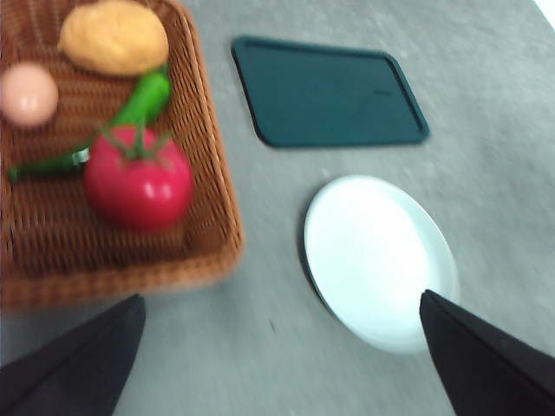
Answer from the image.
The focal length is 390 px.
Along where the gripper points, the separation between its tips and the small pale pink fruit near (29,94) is 215 millimetres.
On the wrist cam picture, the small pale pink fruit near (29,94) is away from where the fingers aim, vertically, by 46 millimetres up.
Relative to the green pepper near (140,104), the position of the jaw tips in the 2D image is lower.
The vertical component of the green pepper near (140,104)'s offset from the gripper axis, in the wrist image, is 35 millimetres up.
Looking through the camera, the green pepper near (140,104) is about 351 millimetres away.
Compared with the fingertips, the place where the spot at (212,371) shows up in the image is lower.
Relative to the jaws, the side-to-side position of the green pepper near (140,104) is 129 millimetres left.
